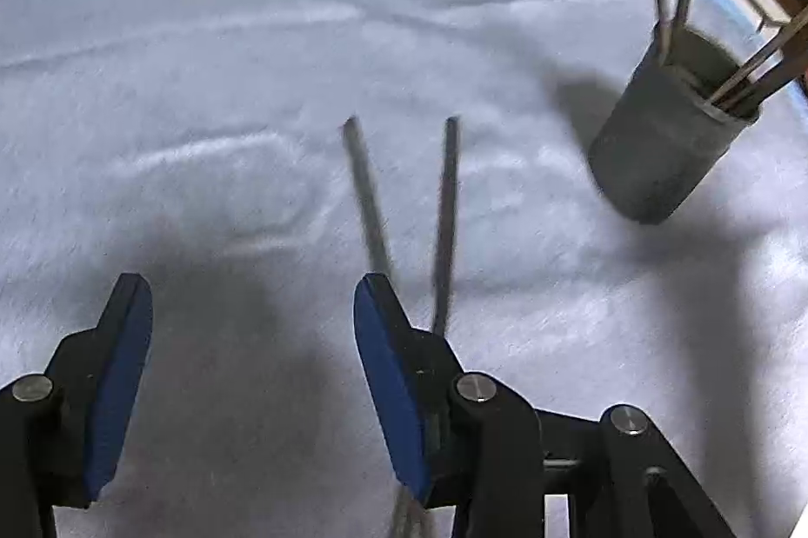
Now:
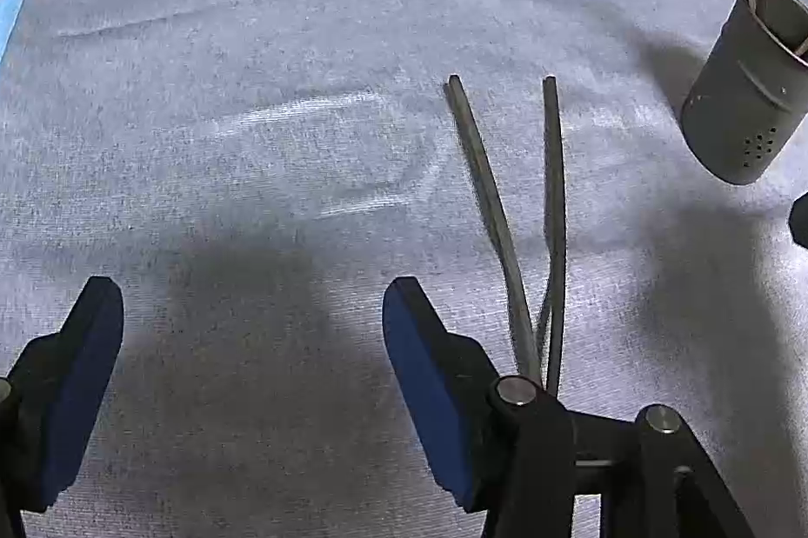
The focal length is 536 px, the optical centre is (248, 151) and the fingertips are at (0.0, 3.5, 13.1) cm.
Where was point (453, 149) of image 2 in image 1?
[347, 191]
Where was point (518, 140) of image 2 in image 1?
[415, 182]
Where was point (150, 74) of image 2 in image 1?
[62, 110]
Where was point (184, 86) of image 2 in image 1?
[94, 124]
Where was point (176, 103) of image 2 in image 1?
[85, 141]
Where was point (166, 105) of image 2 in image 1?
[76, 143]
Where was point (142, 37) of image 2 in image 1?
[57, 72]
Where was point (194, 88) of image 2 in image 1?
[102, 126]
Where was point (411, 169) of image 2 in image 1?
[303, 211]
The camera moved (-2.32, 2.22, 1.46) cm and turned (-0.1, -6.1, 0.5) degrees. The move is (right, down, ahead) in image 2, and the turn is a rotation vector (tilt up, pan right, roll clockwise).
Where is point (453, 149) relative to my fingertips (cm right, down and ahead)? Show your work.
Match in image 1: (347, 191)
Lens distortion: too large to triangulate
Depth ≈ 26.6 cm
Right of the camera ≈ 10.8 cm
Down from the camera ≈ -0.1 cm
From the fingertips = (right, down, depth) − fingertips = (10.8, -0.1, 26.6) − (0.0, 3.5, 13.1) = (10.8, -3.6, 13.5) cm
Between the fingers? no
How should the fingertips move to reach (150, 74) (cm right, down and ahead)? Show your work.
Match in image 1: (62, 110)
Lens distortion: small
Corrected for the turn = (62, 110) rotated by (0.1, 6.1, -0.5) degrees = (124, 112)
Shift in y = 112 − 74 = 38 px
Pixels from centre = 112 − 151 = -39 px
Depth = (focal length × move down − pixels from centre × move ahead) / shift = (536 × 2.22 − (-39) × 1.46) / 38 = (1189.92 − (-56.94)) / 38 = 1246.86 / 38 = 32.8 cm
Right of the camera = (x − centre x) × depth / focal length = (150 − 248) × 32.8 / 536 = -6.0 cm
Down from the camera = (y − centre y) × depth / focal length = (74 − 151) × 32.8 / 536 = -4.7 cm
From the fingertips = (right, down, depth) − fingertips = (-6.0, -4.7, 32.8) − (0.0, 3.5, 13.1) = (-6.0, -8.2, 19.7) cm
Between the fingers? no
